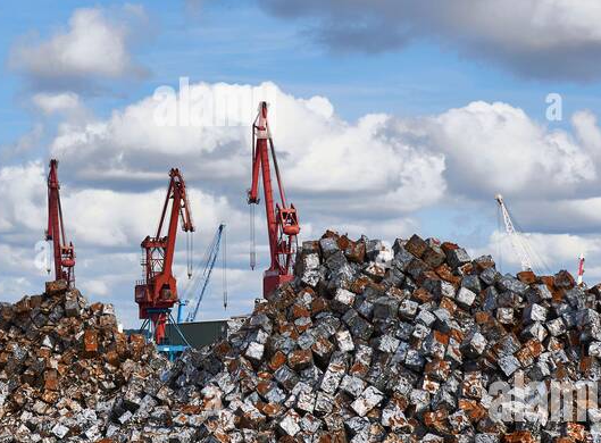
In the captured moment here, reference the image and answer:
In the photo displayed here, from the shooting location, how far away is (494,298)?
35.5 meters

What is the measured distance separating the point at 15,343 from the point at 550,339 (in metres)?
20.1

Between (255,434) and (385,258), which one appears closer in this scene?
(255,434)

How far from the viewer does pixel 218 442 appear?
98.1ft

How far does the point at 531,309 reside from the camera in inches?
1364

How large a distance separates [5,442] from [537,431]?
574 inches

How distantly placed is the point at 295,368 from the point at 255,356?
5.11ft

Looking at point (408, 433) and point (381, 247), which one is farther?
point (381, 247)

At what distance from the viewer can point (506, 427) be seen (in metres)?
30.8

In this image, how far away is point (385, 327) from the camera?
34.1 m

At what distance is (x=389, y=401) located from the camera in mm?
31614

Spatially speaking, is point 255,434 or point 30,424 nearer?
point 255,434

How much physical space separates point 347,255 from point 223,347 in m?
4.28

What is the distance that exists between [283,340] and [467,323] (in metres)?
4.47

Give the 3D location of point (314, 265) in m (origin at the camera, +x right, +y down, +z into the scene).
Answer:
(0.35, 1.16, 37.49)

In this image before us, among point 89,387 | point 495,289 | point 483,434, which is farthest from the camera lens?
point 89,387

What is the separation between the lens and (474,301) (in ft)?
115

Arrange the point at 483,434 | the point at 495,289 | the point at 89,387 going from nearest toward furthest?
the point at 483,434
the point at 495,289
the point at 89,387

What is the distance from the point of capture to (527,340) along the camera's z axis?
33.8 m

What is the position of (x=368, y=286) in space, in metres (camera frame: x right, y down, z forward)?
(1.72, 1.66, 36.00)

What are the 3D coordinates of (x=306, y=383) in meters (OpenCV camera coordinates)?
(0.12, 3.68, 32.26)

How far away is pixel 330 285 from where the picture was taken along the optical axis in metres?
36.6

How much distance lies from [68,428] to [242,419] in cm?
819
